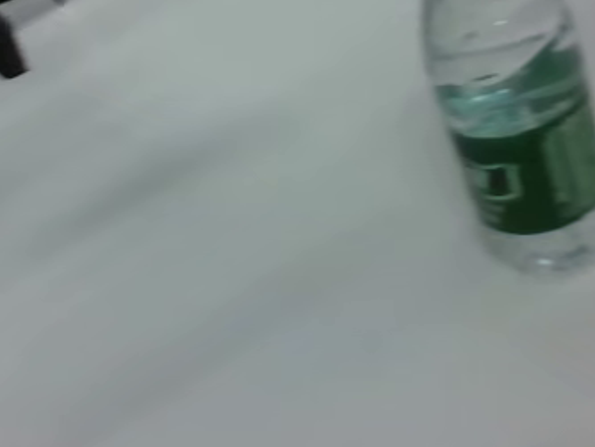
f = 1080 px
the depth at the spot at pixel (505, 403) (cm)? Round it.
43 centimetres.
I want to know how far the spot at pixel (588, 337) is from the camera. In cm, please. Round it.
Maybe 44 centimetres.
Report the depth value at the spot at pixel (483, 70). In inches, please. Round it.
Maybe 16 inches.
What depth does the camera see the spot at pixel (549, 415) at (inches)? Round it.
It's about 16 inches away.
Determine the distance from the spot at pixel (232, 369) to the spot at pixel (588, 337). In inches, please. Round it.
Approximately 6 inches.
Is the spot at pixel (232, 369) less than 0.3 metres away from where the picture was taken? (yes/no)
No.
